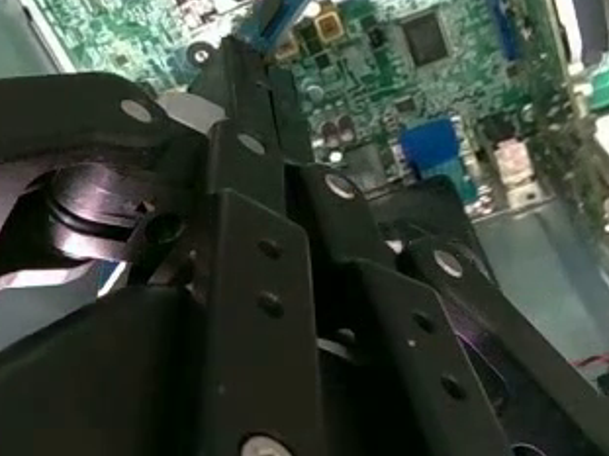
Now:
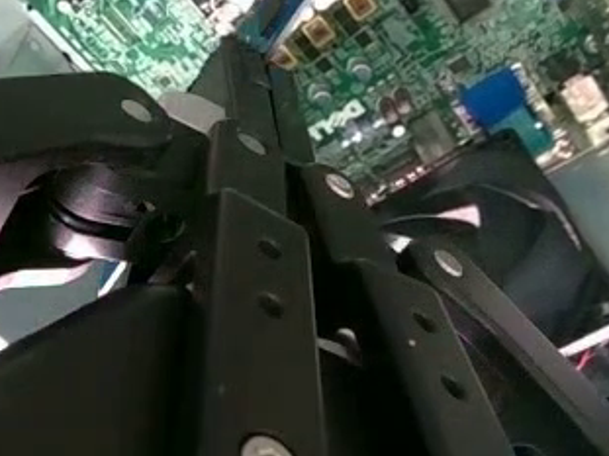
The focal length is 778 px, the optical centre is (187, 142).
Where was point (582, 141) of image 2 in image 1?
[502, 202]
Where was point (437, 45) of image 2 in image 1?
[390, 83]
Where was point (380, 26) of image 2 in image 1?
[342, 52]
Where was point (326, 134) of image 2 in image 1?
hidden
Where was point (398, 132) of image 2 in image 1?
[335, 157]
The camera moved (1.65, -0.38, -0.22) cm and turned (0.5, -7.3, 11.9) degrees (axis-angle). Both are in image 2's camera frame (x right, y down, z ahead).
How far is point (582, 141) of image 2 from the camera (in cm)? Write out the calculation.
Match in image 1: (502, 202)
Lens distortion: small
Without the rotation = (502, 202) rotated by (-0.5, 7.3, -11.9) degrees = (631, 132)
Parallax in x = 631 - 582 = 49 px
Pixels from centre = 631 - 187 = 444 px
Depth = (focal length * move right - pixels from centre * move ahead) / parallax = (778 * 1.65 - 444 * (-0.22)) / 49 = (1283.7 - (-97.68)) / 49 = 1381.38 / 49 = 28.2 cm
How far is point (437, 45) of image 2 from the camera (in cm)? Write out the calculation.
Match in image 1: (390, 83)
Lens distortion: small
Without the rotation = (390, 83) rotated by (-0.5, 7.3, -11.9) degrees = (482, 35)
Parallax in x = 482 - 437 = 45 px
Pixels from centre = 482 - 187 = 295 px
Depth = (focal length * move right - pixels from centre * move ahead) / parallax = (778 * 1.65 - 295 * (-0.22)) / 45 = (1283.7 - (-64.9)) / 45 = 1348.6 / 45 = 30.0 cm
